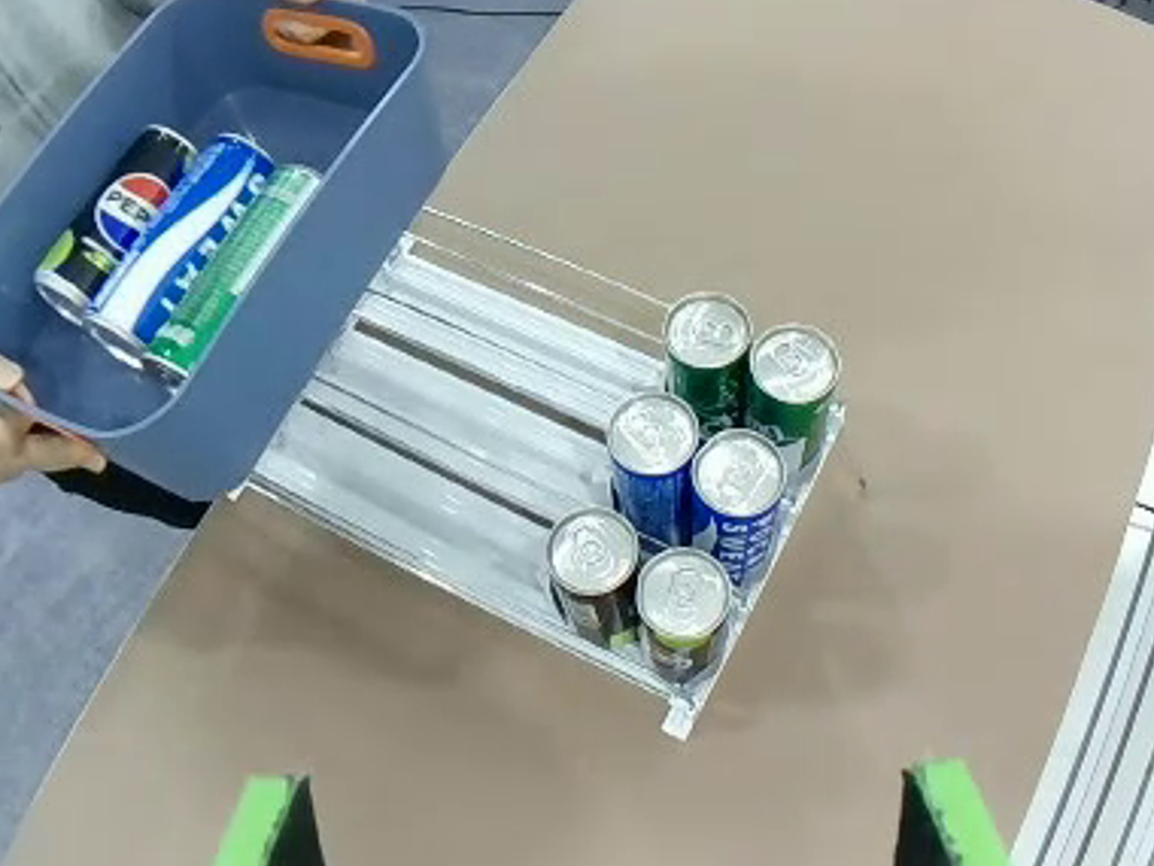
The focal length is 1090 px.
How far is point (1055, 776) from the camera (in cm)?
76.6
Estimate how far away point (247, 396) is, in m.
0.56
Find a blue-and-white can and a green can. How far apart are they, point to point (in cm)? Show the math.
Blue-and-white can: at (220, 189), depth ≈ 59.2 cm
Green can: at (706, 326), depth ≈ 63.1 cm
Difference in the image plane ≈ 29.1 cm
Depth difference = 63.1 - 59.2 = 3.9 cm
Distance = sqrt(difference in the image plane^2 + depth difference^2) = sqrt(29.1^2 + 3.9^2) = 29.4 cm
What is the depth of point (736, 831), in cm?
64.6
